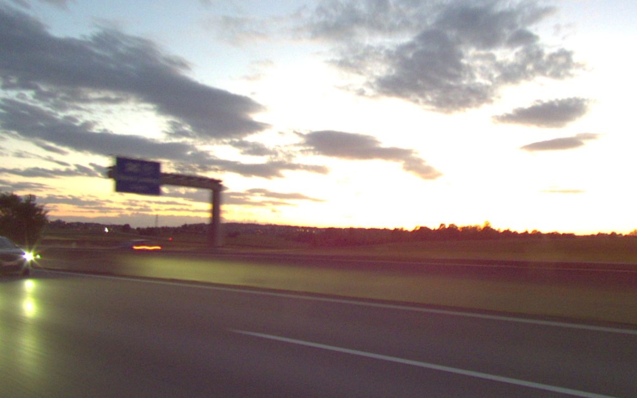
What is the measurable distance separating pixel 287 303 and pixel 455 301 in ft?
11.4

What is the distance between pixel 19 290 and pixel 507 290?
12.9 metres

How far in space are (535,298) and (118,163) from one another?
41091 mm

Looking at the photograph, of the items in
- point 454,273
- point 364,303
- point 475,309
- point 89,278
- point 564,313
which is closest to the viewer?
point 564,313

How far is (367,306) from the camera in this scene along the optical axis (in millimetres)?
10690

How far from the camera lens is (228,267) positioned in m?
15.6

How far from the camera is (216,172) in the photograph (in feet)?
175

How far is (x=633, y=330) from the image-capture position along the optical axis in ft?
25.0

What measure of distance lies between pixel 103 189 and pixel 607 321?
42.4 m

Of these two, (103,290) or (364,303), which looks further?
(103,290)

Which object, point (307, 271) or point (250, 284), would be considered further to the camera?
point (250, 284)

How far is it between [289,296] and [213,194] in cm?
4065

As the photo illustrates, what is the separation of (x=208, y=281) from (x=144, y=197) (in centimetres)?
3276

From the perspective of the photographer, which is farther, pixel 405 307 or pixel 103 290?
pixel 103 290

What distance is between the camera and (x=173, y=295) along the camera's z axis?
43.6 feet

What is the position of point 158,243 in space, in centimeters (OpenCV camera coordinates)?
(-1274, 349, 4398)

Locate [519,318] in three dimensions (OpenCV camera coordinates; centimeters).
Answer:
(334, 193, 882)

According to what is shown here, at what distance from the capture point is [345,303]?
36.8 ft

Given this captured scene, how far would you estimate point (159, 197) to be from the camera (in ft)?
156

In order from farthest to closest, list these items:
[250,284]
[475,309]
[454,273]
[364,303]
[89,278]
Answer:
[89,278], [250,284], [364,303], [454,273], [475,309]

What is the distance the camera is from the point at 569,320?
8.68 m

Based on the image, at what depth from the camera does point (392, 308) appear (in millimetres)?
10315

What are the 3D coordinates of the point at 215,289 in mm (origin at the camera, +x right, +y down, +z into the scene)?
(-2759, 2360, 14623)
